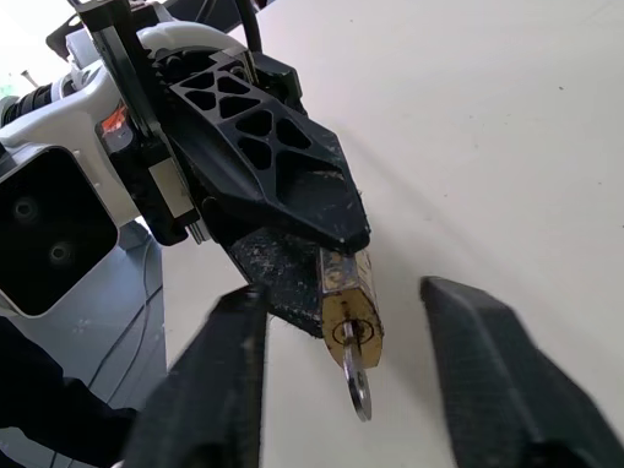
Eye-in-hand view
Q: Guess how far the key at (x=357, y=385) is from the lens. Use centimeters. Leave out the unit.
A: 9.8
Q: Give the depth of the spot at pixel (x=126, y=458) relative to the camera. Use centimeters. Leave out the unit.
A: 5.7
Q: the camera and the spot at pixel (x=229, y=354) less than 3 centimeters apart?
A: no
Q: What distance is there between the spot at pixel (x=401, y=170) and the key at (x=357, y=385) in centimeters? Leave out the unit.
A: 20.7
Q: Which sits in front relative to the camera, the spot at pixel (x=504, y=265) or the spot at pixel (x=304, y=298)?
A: spot at pixel (x=304, y=298)
